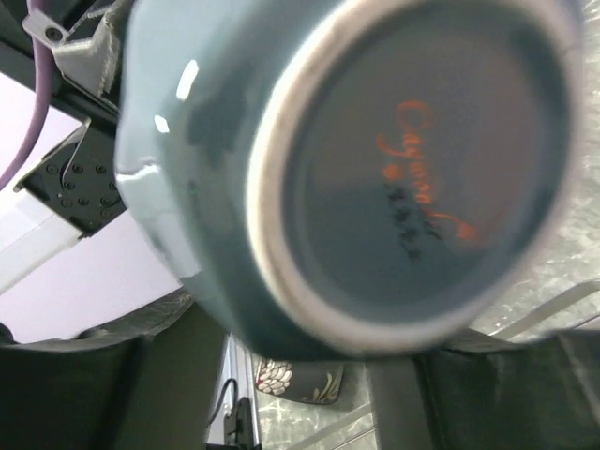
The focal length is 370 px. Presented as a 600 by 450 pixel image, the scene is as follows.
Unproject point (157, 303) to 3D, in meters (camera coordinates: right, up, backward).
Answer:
(-0.039, -0.021, -0.096)

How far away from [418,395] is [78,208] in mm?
259

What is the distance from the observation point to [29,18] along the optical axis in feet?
0.475

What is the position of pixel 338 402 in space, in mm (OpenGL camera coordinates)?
(38, -214, -438)

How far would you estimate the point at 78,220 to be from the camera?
257mm

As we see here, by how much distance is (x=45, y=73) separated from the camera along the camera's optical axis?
217 millimetres

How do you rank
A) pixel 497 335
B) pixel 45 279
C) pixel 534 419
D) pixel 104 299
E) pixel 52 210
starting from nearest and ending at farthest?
pixel 534 419 < pixel 52 210 < pixel 497 335 < pixel 45 279 < pixel 104 299

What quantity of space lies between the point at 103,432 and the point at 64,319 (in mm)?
709

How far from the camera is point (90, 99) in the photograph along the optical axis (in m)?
0.242

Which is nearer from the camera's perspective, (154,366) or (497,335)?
(154,366)

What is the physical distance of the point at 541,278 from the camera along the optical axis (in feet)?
1.018

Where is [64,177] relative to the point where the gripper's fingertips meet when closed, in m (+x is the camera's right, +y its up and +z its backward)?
(-0.152, 0.048, -0.088)

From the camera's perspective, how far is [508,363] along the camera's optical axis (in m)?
0.042

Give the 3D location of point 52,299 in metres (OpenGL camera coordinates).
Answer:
(-0.436, -0.131, -0.624)

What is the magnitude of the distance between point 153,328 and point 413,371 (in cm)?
5.5

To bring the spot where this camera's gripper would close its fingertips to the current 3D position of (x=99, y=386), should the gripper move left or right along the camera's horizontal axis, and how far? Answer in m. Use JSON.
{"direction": "left", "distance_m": 0.026}

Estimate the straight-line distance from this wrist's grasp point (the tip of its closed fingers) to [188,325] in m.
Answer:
0.060

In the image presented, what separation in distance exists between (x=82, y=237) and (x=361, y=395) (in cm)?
32.6

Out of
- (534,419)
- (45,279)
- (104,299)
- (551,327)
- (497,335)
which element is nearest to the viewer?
(534,419)

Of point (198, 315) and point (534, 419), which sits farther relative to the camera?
point (198, 315)

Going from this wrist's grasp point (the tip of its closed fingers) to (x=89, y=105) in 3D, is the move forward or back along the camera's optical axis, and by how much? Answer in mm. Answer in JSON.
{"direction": "forward", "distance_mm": 88}

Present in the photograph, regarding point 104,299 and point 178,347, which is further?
point 104,299

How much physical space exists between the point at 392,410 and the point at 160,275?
2.184ft

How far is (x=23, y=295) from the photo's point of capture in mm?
607

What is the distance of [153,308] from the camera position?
9.4 centimetres

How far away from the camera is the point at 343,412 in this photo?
42.6 cm

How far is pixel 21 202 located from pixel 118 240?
1.390 feet
